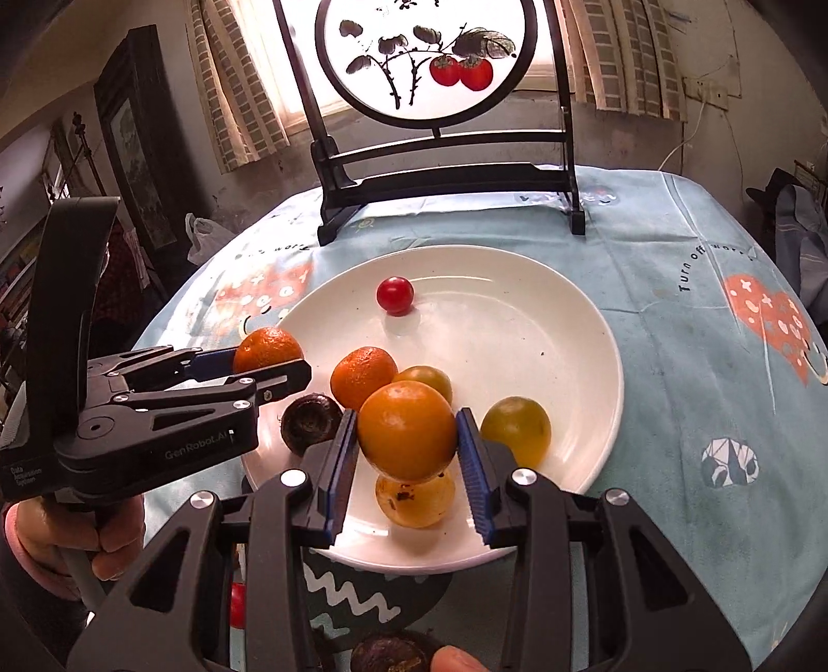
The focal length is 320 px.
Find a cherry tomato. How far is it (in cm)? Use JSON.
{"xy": [395, 294], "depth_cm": 25.8}
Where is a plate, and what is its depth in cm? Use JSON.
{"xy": [579, 413], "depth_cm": 16.3}
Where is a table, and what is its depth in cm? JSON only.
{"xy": [673, 321], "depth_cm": 19.1}
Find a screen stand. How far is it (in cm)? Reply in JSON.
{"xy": [444, 181], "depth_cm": 39.6}
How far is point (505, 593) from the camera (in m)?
0.113
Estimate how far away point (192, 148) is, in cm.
107.1
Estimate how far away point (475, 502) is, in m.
0.078
